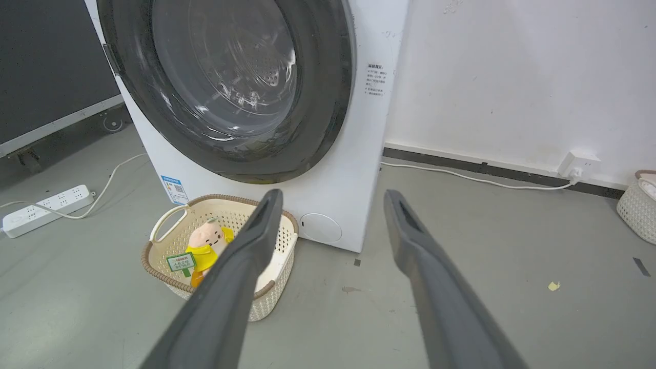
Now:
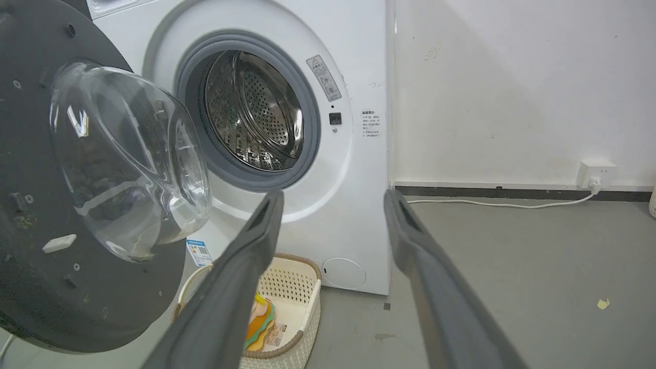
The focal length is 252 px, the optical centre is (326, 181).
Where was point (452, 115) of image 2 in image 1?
[457, 81]
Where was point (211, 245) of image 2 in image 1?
[188, 184]
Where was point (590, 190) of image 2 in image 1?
[569, 180]
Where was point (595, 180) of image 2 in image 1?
[577, 171]
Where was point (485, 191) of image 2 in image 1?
[469, 165]
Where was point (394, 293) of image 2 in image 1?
[366, 251]
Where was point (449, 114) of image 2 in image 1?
[454, 80]
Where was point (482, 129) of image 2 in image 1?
[483, 102]
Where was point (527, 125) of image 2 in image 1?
[529, 106]
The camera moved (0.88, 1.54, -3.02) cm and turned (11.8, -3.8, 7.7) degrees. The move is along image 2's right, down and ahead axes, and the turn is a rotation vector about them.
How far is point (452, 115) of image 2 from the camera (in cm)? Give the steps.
Same point in image 1: (457, 81)
Lens distortion: small
With the camera's turn undone = (457, 81) rotated by (-11.8, 3.8, -7.7) degrees = (459, 118)
Shift in x = 459 - 452 = 7 px, too small to triangulate
Depth by eye: about 88.6 cm
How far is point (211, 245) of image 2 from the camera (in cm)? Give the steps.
Same point in image 1: (188, 184)
Lens distortion: small
With the camera's turn undone = (188, 184) rotated by (-11.8, 3.8, -7.7) degrees = (210, 253)
Shift in y = 253 - 245 = 8 px, too small to triangulate
Depth by eye: about 72.9 cm
